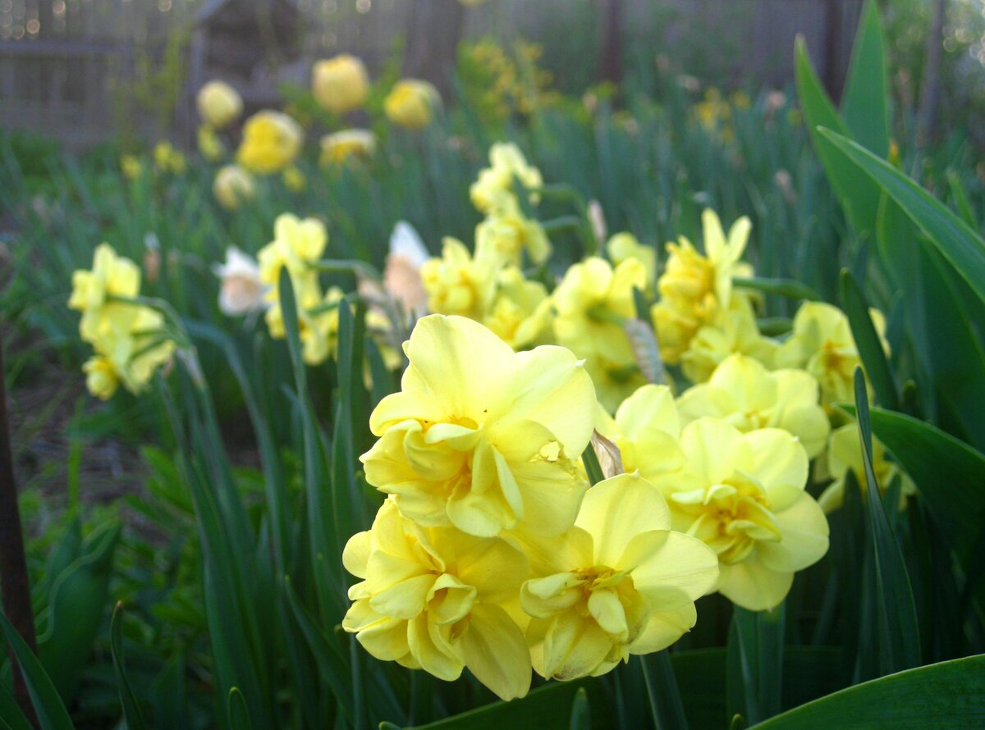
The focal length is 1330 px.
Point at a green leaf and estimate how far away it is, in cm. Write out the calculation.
Location: (887, 563)
Opposite edges: (858, 368), (902, 666)
Apparent size = √((902 - 858)² + (666 - 368)²) = 301 px
Real size ≈ 7.3 cm
Depth = focal length × real size / apparent size = 1330 × 7.3 / 301 = 32.3 cm
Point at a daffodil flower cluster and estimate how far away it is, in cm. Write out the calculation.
Location: (508, 524)
Opposite edges: (405, 344), (606, 669)
Apparent size = √((606 - 405)² + (669 - 344)²) = 382 px
Real size ≈ 7.6 cm
Depth = focal length × real size / apparent size = 1330 × 7.6 / 382 = 26.5 cm
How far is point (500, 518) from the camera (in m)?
0.251
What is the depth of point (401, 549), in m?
0.270
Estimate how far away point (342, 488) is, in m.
0.392
